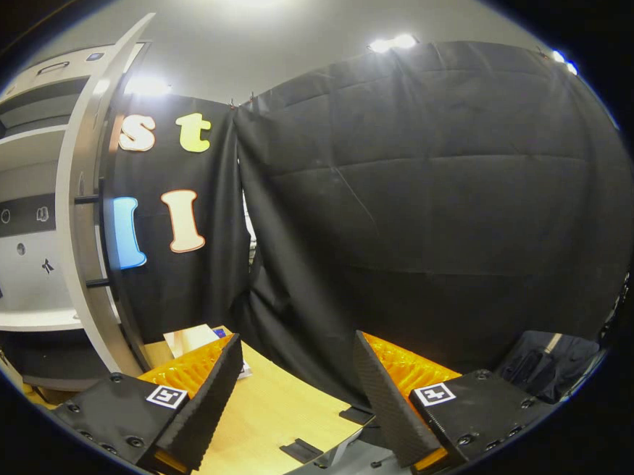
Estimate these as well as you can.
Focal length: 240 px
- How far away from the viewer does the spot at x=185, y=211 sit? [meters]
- 0.885 m
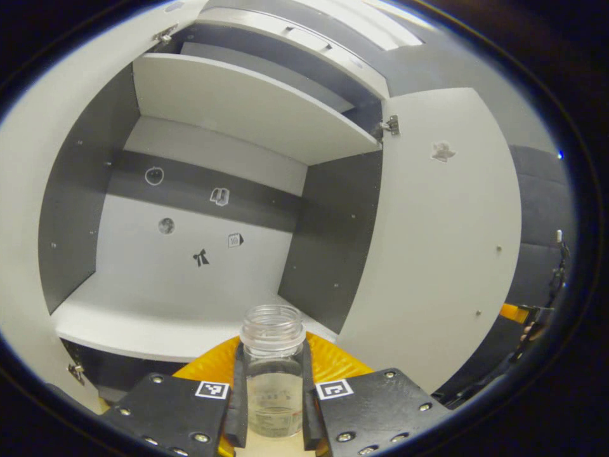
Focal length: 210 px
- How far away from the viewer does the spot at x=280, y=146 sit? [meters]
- 0.488 m
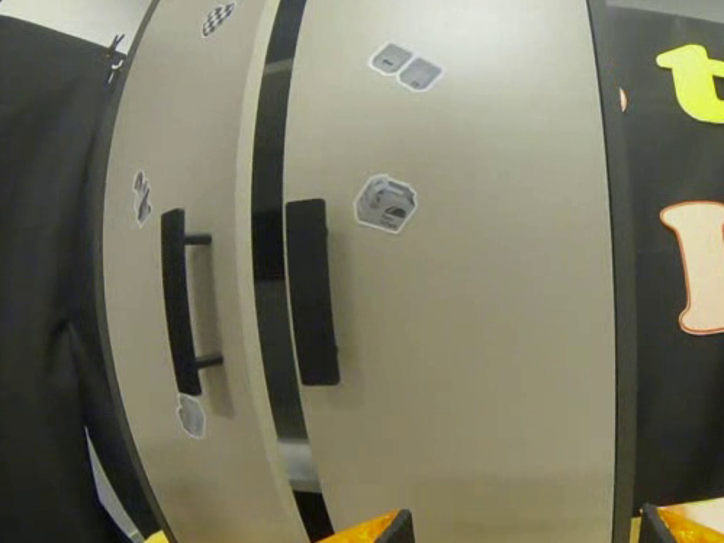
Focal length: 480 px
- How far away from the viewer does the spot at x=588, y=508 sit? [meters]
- 0.293 m
